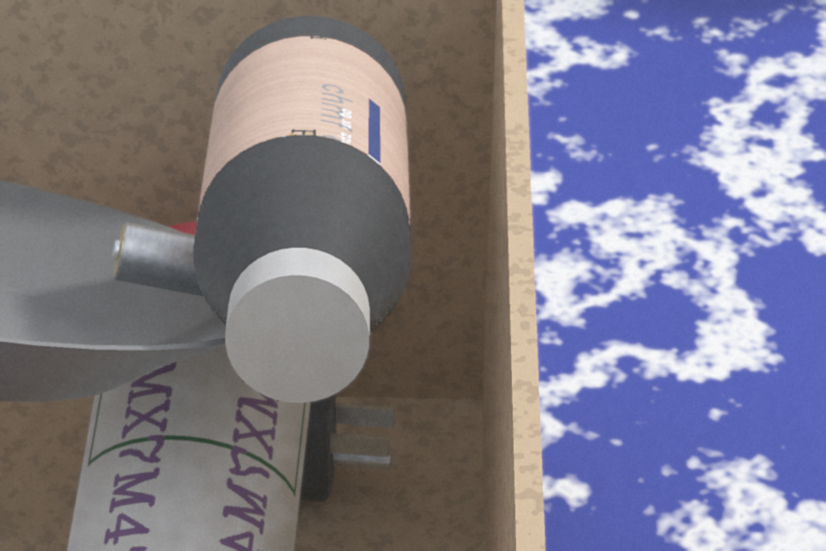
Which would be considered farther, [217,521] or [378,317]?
[217,521]

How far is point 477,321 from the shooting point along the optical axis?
0.729 m

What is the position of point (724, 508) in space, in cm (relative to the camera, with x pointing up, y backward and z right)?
(-6.7, -71.5, 9.0)

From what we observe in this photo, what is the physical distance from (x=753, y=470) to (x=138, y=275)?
22.0 cm

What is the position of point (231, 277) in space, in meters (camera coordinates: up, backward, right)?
(0.000, -0.530, -0.039)

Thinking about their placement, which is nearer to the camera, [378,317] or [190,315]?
[378,317]

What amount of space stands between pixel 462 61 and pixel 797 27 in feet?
0.924

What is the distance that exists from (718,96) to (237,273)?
389 millimetres

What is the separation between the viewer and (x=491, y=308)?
0.658 m

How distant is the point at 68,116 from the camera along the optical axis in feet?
2.251

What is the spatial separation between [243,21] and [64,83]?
0.177 feet

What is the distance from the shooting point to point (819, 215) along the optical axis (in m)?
0.828

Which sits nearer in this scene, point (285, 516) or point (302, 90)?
point (302, 90)

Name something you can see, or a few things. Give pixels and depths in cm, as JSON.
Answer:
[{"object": "bottle", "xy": [305, 205], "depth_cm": 53.1}]

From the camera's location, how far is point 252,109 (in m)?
0.573

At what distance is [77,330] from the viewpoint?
2.010 feet

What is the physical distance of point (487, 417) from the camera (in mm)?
683

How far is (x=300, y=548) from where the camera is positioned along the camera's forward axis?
27.38 inches
